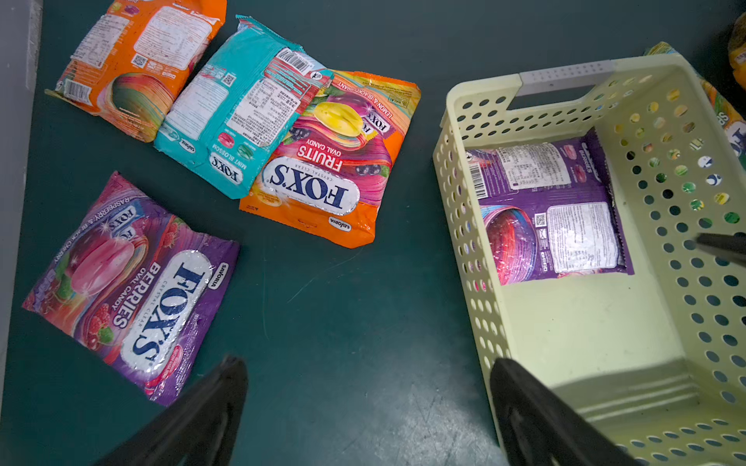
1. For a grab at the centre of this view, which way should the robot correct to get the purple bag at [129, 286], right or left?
Left
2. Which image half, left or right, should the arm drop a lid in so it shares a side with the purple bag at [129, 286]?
Left
